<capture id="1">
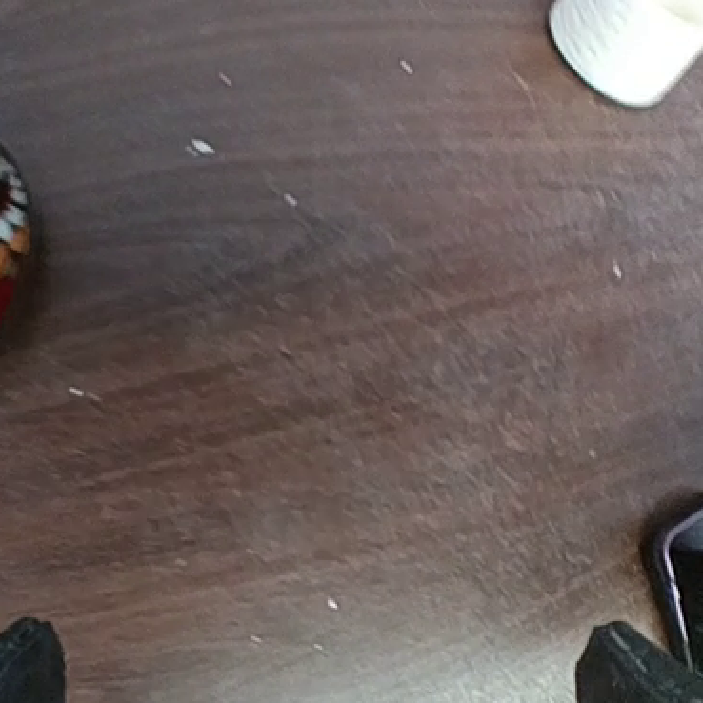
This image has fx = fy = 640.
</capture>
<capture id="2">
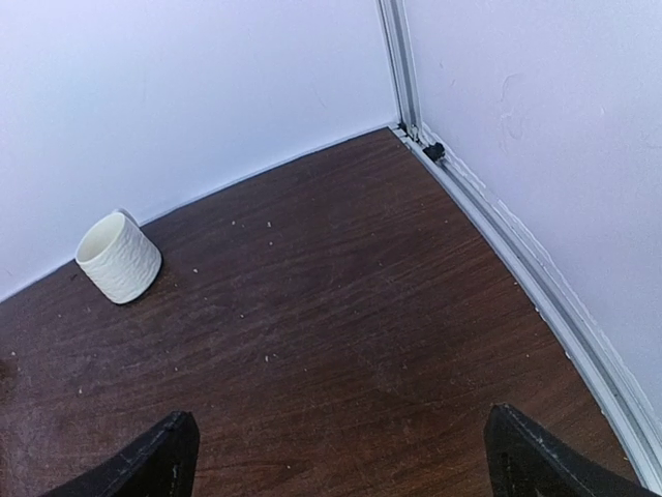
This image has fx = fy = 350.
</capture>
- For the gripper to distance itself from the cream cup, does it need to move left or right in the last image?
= right
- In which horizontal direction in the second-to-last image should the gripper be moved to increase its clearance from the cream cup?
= left
